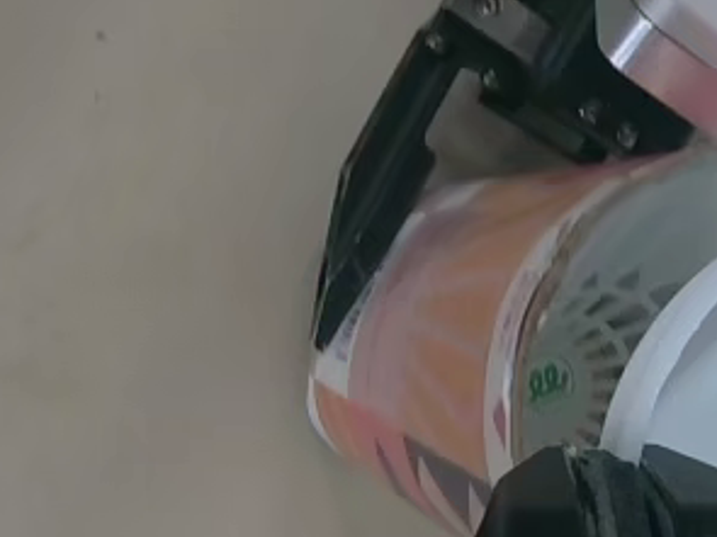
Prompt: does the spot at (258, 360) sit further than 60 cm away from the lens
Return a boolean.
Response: False

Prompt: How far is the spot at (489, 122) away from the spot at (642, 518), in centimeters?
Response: Around 16.4 cm, point to point.

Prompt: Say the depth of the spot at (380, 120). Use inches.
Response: 8.3 in from the camera.

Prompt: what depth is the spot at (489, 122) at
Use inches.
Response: 8.9 in or so.

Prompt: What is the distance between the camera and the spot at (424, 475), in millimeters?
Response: Its depth is about 166 mm.

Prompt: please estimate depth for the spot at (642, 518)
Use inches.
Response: Looks like 2.8 in.

